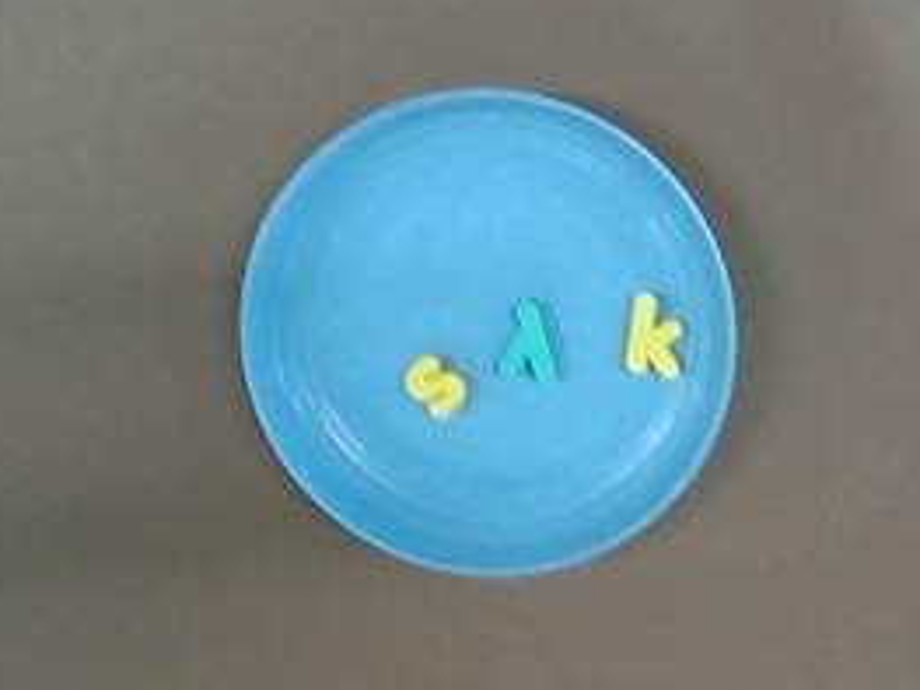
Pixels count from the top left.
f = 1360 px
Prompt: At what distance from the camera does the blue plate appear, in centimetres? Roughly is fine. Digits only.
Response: 55

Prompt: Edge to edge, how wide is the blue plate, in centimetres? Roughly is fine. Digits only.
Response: 20

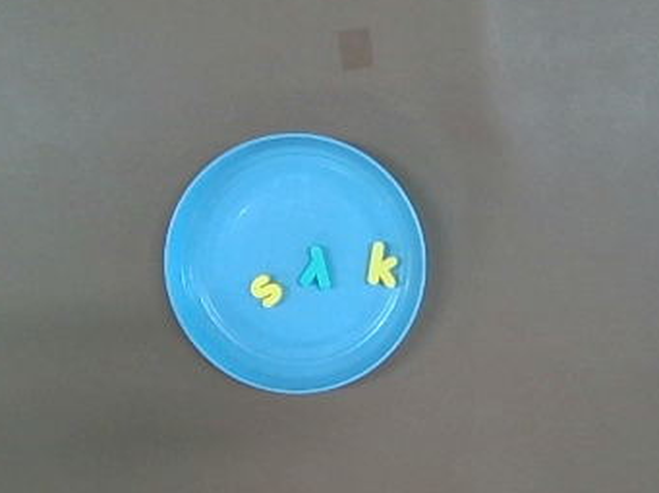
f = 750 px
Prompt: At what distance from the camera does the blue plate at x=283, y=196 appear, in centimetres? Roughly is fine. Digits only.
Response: 58

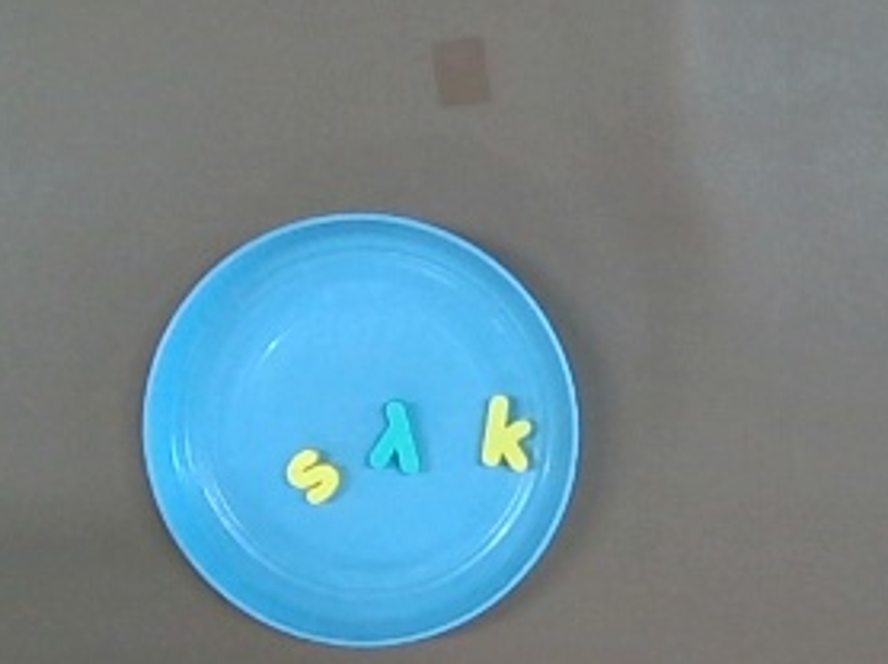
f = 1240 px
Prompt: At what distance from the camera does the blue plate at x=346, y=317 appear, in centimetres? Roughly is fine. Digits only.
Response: 57

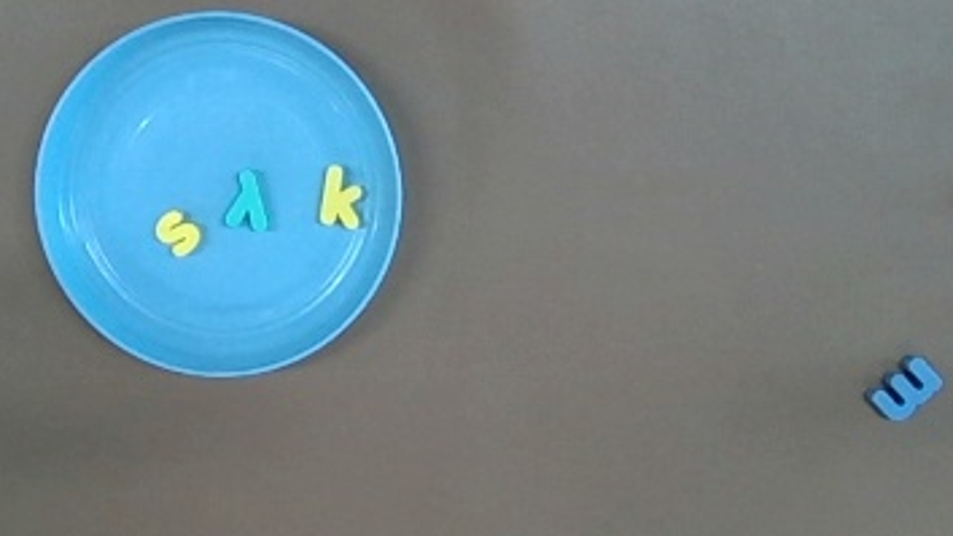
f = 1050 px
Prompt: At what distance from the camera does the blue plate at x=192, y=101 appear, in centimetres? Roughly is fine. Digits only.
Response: 57

